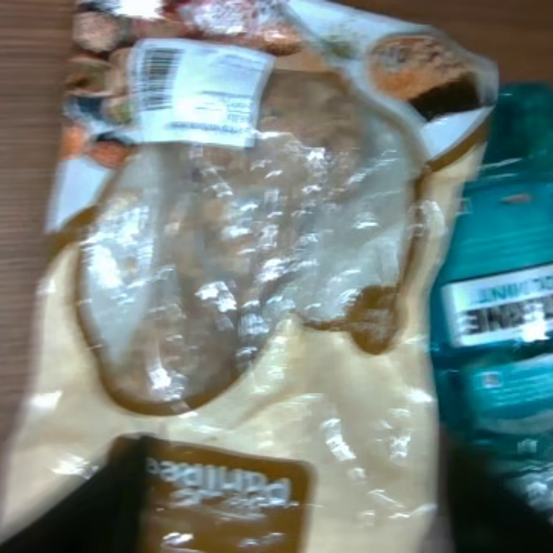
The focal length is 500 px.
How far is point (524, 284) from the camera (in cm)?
17.9
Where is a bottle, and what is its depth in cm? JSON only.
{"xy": [524, 358], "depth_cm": 17.9}
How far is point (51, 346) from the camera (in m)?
0.187
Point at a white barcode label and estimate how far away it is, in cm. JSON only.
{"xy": [200, 79], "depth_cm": 18.5}
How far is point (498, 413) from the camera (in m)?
0.179
